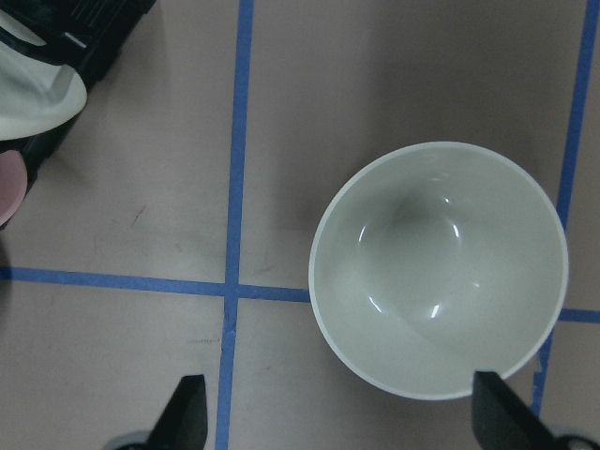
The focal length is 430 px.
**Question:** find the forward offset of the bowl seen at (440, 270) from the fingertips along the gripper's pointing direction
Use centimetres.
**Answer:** about 12.3 centimetres

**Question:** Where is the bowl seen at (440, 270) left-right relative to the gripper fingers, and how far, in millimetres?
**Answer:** right: 77 millimetres

